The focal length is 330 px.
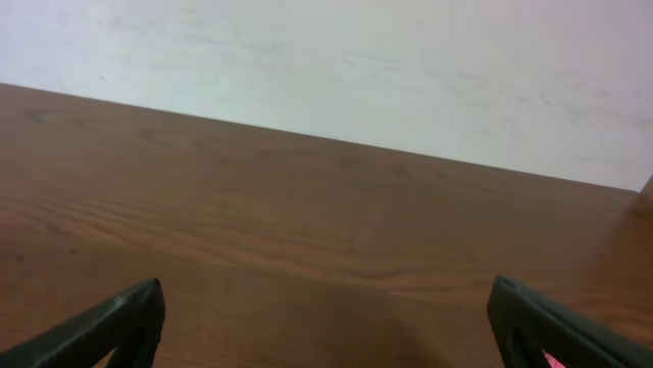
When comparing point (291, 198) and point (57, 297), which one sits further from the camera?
point (291, 198)

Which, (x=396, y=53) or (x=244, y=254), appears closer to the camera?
(x=244, y=254)

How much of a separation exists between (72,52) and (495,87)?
2.388 feet

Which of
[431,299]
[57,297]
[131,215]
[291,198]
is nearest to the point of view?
[57,297]

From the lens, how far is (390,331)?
0.28m

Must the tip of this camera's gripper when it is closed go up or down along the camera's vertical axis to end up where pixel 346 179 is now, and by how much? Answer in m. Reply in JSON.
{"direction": "up", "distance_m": 0.039}

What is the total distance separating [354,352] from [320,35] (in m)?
0.45

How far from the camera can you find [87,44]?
57.4 centimetres

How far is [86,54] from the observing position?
0.58 metres

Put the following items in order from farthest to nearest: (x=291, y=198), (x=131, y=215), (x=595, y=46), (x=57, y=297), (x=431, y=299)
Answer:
(x=595, y=46) → (x=291, y=198) → (x=131, y=215) → (x=431, y=299) → (x=57, y=297)

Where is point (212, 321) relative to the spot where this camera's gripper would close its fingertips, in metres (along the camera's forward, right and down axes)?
(0.172, -0.089, 0.077)

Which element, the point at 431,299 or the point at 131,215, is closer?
the point at 431,299

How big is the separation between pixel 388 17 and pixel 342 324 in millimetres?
435

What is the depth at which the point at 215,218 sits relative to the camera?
375mm

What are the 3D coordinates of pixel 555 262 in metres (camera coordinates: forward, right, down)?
(0.395, 0.279, 0.096)

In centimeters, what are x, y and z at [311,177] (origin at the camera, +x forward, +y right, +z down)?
(48.3, -1.7, -0.8)

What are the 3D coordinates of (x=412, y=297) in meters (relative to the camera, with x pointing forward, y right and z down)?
(0.317, 0.086, 0.111)

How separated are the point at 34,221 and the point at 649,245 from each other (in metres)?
0.76

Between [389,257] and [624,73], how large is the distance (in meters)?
0.47

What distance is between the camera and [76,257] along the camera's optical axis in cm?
30.1

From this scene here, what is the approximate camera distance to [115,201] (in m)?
0.37

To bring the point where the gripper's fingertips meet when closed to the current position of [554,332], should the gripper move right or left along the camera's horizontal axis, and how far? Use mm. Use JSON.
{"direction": "right", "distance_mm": 49}

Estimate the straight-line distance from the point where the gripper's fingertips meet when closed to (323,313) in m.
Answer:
0.21

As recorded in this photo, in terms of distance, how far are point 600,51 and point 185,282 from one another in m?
0.63

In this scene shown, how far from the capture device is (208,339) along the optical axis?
0.830ft

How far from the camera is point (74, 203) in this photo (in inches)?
14.23

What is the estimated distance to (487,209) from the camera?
1.562ft
